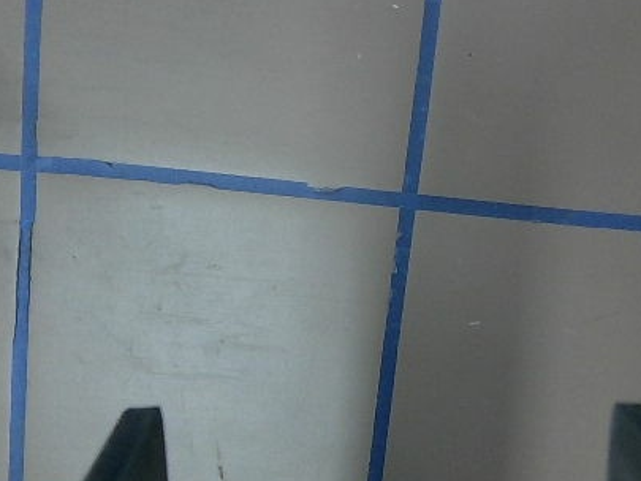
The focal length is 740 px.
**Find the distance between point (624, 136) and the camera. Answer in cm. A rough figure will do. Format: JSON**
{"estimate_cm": 45}

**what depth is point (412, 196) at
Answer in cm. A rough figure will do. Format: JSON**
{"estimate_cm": 46}

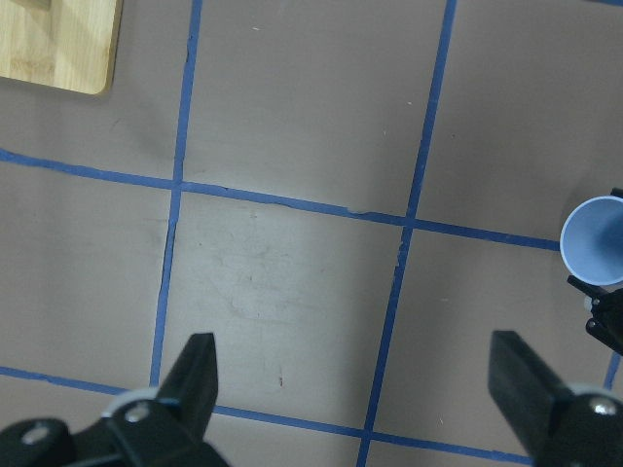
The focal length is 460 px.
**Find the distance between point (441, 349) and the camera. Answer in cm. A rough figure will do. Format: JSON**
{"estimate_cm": 48}

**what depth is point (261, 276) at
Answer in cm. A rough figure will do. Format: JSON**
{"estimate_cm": 48}

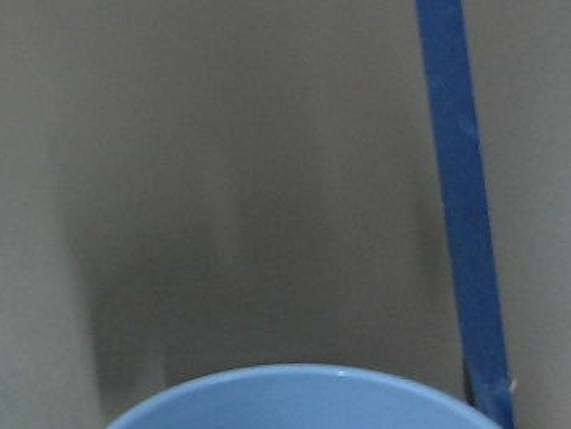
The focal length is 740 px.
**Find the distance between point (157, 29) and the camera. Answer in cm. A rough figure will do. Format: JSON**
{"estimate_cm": 15}

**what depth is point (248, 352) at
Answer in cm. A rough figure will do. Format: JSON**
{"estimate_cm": 17}

